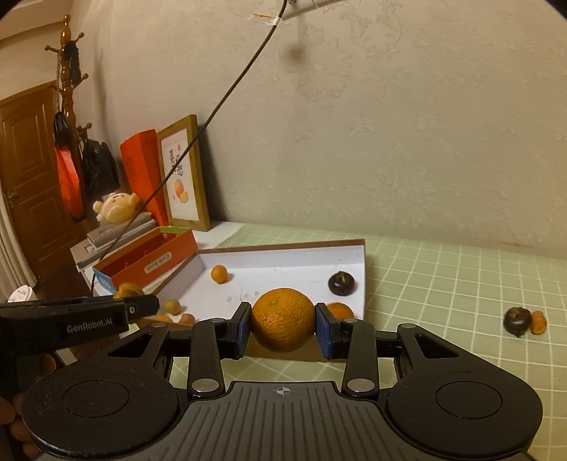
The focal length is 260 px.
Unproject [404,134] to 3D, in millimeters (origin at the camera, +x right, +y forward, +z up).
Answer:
(209, 403, 192)

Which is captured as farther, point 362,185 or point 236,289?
point 362,185

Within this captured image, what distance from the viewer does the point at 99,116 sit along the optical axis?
1157mm

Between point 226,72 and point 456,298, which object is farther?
point 226,72

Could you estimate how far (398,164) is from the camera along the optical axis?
0.437 metres

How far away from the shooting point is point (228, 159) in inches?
27.06

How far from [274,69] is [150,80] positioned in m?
0.583

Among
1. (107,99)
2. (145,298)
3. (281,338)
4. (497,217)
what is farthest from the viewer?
(107,99)

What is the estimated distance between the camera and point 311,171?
0.556 m

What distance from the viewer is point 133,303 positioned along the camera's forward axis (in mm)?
179

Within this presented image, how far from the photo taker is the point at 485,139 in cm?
31.6

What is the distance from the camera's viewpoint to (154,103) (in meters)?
0.778

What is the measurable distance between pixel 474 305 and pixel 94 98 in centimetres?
192.3

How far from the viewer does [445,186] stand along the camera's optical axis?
0.399 m

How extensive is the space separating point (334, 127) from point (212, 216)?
0.514 metres

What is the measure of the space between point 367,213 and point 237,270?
0.927 ft

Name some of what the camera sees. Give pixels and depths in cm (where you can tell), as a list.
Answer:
- round mandarin (283,319): 11.6 cm
- dark fruit (517,321)
- green checked desk (443,284): 33.1 cm

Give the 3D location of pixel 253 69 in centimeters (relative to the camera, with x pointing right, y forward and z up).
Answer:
(-7.4, 50.9, 39.8)
